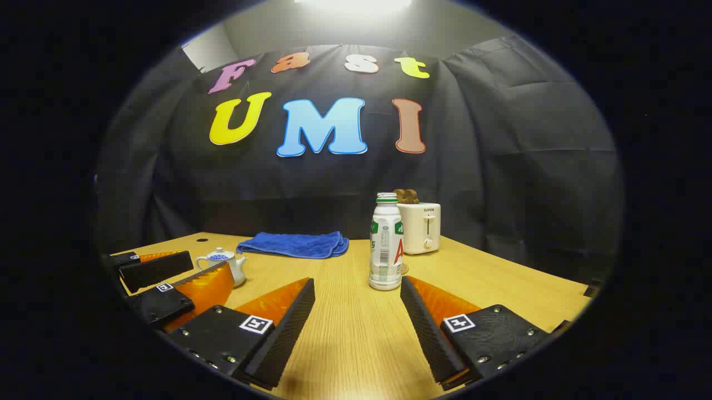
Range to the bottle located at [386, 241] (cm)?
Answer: 29.8 cm
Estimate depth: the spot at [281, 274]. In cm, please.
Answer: 35.7 cm
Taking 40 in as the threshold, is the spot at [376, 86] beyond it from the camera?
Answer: no
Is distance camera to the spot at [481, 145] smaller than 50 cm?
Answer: no
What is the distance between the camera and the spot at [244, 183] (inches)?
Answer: 24.2 in
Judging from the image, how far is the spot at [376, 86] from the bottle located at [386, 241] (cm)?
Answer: 79.4 cm
